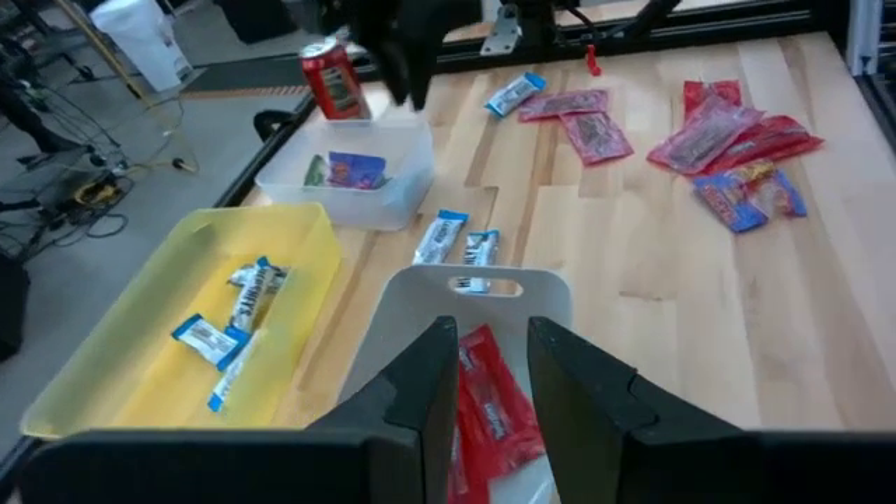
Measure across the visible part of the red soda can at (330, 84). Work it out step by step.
Actual span ≈ 6.5 cm
Endpoints: (312, 92), (356, 73)
Apparent span = √((356 - 312)² + (92 - 73)²) = 48 px
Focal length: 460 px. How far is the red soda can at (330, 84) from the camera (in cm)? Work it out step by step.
Depth = focal length · actual span / apparent span = 460 · 6.5 / 48 = 62.3 cm
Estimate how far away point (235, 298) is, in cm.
49.2
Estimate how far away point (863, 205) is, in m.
0.377
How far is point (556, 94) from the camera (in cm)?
59.7
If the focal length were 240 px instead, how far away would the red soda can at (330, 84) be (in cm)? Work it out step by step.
Depth = focal length · actual span / apparent span = 240 · 6.5 / 48 = 32.5 cm
